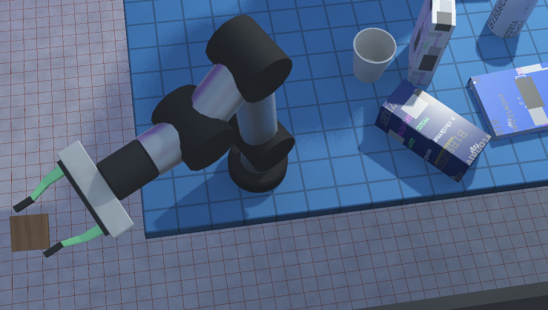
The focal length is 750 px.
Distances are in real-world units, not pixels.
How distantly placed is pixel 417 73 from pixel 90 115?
50.06 inches

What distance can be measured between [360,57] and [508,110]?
11.20 inches

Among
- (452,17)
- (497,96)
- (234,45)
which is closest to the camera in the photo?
(234,45)

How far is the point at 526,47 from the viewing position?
4.668ft

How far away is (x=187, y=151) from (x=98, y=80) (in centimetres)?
151.4

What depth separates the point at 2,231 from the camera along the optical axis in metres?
2.12

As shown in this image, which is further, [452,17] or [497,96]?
[497,96]

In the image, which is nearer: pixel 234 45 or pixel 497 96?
pixel 234 45

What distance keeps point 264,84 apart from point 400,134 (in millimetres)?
426

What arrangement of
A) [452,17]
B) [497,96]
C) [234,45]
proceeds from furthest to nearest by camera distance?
[497,96], [452,17], [234,45]

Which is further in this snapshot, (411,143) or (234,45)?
(411,143)

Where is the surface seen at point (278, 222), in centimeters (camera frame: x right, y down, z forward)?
(1.3, 19.8, 217.6)

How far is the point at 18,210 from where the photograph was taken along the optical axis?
36.00 inches

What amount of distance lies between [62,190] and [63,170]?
4.294 feet

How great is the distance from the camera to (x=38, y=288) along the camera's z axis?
2050 millimetres

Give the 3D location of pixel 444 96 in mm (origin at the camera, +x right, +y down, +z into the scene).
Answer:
(310, -107, 1364)

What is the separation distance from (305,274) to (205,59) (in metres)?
0.92

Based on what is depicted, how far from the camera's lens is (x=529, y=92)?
135.4 cm

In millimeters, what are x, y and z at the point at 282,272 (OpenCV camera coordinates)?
(23, 331, 2108)

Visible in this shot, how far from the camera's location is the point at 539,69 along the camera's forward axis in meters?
1.38

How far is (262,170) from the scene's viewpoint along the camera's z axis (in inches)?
46.43

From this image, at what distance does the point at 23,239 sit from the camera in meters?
0.91

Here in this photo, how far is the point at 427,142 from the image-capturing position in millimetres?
1257
